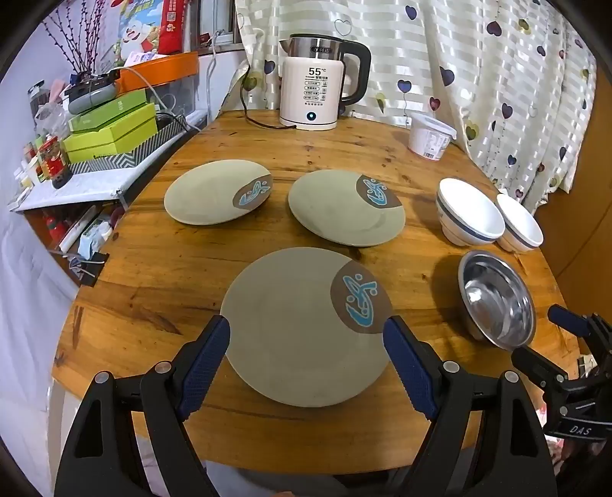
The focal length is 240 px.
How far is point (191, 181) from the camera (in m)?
0.30
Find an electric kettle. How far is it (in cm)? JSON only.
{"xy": [313, 68], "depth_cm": 37.6}
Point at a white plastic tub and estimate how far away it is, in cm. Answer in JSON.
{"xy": [430, 135], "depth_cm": 41.3}
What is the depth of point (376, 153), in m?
0.44
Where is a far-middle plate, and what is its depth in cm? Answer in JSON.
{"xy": [347, 207], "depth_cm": 29.5}
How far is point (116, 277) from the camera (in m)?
0.21
